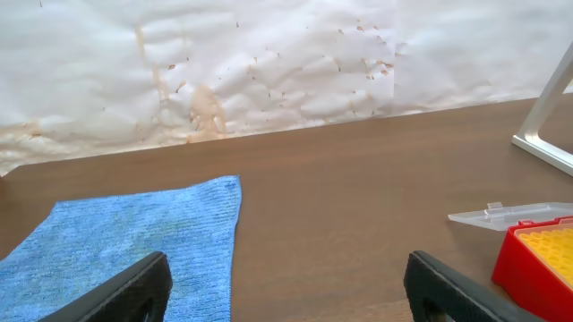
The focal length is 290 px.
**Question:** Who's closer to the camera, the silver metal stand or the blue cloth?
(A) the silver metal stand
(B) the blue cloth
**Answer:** (B)

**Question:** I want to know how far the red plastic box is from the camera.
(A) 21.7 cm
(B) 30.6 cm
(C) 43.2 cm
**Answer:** (A)

